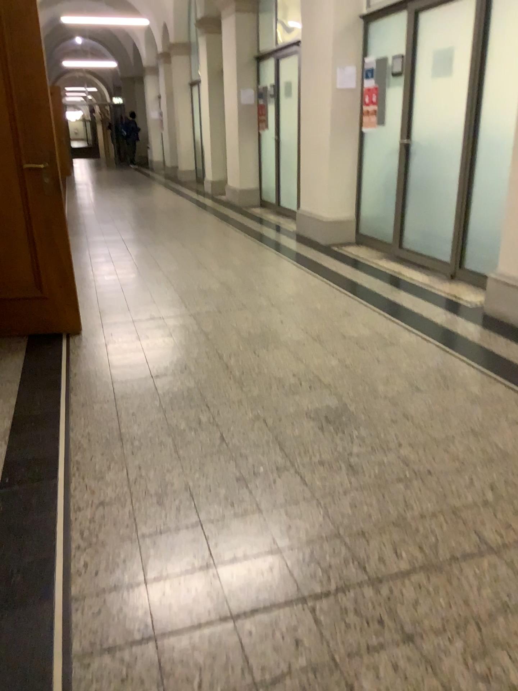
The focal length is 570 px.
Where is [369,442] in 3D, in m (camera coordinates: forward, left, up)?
(2.33, -0.46, -0.43)

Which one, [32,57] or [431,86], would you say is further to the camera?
[431,86]

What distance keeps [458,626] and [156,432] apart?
4.58 ft

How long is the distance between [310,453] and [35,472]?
1.05m

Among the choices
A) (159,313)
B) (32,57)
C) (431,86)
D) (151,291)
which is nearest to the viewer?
(32,57)

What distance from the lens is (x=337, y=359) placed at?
319 cm

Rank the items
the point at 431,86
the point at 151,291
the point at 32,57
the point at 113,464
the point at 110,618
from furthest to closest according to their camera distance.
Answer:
the point at 431,86 > the point at 151,291 > the point at 32,57 > the point at 113,464 > the point at 110,618

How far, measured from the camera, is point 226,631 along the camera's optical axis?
57.2 inches

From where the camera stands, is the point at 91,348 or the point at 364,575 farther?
the point at 91,348

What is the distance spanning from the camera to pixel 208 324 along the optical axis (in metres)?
3.78

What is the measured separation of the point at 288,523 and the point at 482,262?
3.39 metres

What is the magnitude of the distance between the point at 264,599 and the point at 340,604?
20 centimetres

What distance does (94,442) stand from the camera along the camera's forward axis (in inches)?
92.8

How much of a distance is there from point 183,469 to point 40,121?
2183 millimetres

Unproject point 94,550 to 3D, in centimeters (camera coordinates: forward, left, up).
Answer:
(174, 50, -65)

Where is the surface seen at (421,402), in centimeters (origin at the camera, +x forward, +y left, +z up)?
(267, -76, -30)

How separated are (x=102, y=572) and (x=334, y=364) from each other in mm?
1782

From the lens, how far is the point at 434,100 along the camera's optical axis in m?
4.88

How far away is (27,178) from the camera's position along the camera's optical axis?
3270mm

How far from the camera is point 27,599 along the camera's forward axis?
1.57m

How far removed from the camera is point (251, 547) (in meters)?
1.74

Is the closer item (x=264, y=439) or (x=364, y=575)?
(x=364, y=575)

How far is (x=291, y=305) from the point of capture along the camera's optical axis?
4.18m
